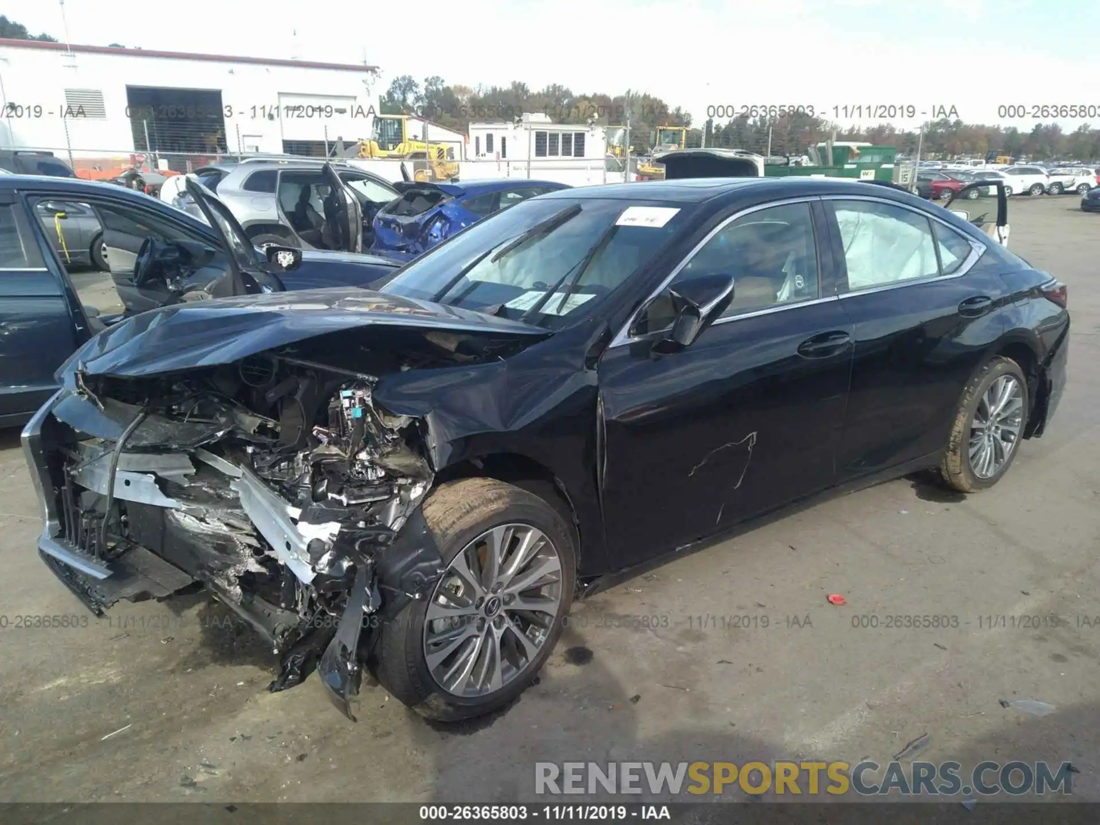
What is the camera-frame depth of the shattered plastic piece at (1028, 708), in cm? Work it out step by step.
Opposite edges: (1008, 701), (1052, 712)
Actual size across the view ≈ 16.6 cm
Size in the image = sqrt((1052 - 1008)^2 + (712 - 701)^2) = 45 px
Focal length ≈ 810 px
Depth = focal length * actual size / size in the image = 810 * 16.6 / 45 = 298.8 cm
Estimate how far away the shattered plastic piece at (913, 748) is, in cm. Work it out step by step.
Opposite edges: (895, 760), (929, 735)
Actual size across the view ≈ 14.3 cm
Size in the image = sqrt((929 - 895)^2 + (760 - 735)^2) = 42 px
Depth = focal length * actual size / size in the image = 810 * 14.3 / 42 = 275.8 cm
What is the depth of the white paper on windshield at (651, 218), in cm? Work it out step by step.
Opposite edges: (615, 224), (679, 211)
Actual size across the view ≈ 28.4 cm
Size in the image = sqrt((679 - 615)^2 + (224 - 211)^2) = 65 px
Depth = focal length * actual size / size in the image = 810 * 28.4 / 65 = 353.9 cm
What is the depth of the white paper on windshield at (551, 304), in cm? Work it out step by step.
Opposite edges: (504, 305), (596, 294)
Actual size across the view ≈ 37.3 cm
Size in the image = sqrt((596 - 504)^2 + (305 - 294)^2) = 93 px
Depth = focal length * actual size / size in the image = 810 * 37.3 / 93 = 324.9 cm
